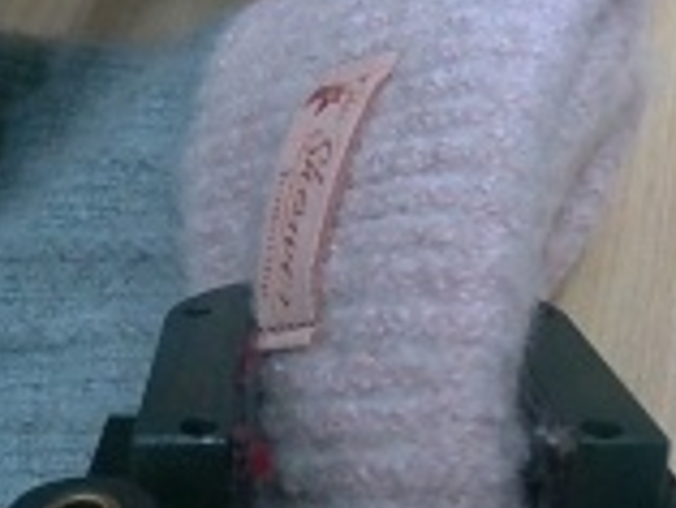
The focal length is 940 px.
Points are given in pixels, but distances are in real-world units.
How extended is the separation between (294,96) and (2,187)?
0.226ft

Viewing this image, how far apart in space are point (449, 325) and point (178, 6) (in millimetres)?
119

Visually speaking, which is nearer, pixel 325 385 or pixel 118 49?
pixel 325 385

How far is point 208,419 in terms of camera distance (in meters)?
0.075

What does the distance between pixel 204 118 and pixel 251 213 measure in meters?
0.028

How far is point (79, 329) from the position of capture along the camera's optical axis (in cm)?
12.9

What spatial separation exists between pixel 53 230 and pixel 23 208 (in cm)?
1.2

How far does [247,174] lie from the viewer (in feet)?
0.376

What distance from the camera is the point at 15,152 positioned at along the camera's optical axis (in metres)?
0.161

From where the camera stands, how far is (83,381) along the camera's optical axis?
0.408 ft

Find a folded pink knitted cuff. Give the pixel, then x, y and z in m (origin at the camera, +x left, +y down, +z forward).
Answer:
[437,251], at (-0.009, 0.000, 0.089)

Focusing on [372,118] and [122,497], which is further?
[372,118]

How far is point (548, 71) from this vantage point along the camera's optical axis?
0.320 ft

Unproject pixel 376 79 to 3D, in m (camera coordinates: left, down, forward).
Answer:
(-0.004, -0.018, 0.102)

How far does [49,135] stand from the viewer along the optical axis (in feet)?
0.525

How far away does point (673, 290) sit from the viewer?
0.421 feet

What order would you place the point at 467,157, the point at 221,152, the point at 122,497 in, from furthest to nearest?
the point at 221,152 > the point at 467,157 > the point at 122,497

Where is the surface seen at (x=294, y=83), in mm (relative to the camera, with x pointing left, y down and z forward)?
(5, -20, 113)
